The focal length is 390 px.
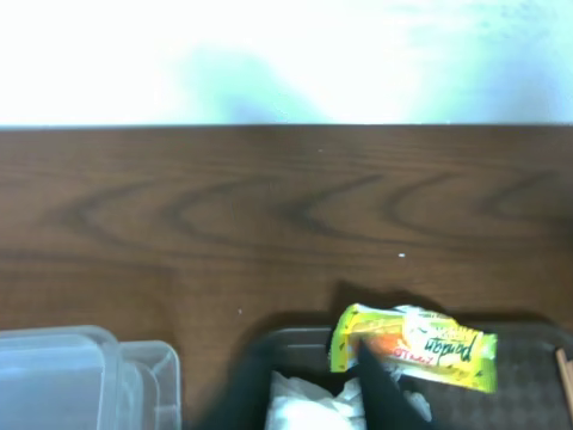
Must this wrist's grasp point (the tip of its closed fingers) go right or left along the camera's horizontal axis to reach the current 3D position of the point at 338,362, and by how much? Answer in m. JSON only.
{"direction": "right", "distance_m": 0.034}

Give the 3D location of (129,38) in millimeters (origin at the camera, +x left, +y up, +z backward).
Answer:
(122, 138, -310)

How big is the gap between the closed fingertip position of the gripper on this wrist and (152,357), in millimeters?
238

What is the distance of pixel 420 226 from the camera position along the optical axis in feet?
1.20

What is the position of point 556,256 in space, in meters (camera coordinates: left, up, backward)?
(-0.265, -0.040, -0.361)

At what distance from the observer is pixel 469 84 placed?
1.210ft

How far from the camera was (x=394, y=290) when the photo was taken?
0.34 meters

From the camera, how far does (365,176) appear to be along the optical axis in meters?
0.39

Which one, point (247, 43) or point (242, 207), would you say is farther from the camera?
point (242, 207)

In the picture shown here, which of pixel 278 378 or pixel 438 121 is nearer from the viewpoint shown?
pixel 278 378

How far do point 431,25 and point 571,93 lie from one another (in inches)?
7.84

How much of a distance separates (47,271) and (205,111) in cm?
19.8

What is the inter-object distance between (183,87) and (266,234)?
0.15 m

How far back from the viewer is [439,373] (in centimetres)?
29.7

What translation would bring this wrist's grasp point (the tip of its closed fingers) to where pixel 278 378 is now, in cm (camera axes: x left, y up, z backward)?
(1.0, -8.7, -19.4)

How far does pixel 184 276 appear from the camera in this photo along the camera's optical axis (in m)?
0.33

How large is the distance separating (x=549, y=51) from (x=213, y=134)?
1.075 ft

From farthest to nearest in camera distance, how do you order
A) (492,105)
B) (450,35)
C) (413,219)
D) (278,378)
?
(492,105), (413,219), (450,35), (278,378)

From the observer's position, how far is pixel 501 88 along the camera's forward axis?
1.234ft

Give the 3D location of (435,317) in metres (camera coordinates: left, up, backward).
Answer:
(-0.119, -0.081, -0.302)

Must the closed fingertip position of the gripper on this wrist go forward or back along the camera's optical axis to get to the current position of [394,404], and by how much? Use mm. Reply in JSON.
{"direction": "back", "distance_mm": 31}

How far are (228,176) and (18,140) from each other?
204 millimetres

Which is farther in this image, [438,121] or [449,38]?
[438,121]

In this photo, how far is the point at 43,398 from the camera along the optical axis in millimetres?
276

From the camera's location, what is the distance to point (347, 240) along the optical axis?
0.36 metres

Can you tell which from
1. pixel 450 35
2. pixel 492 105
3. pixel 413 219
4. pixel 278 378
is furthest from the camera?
pixel 492 105

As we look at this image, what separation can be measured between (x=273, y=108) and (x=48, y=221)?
0.749 feet
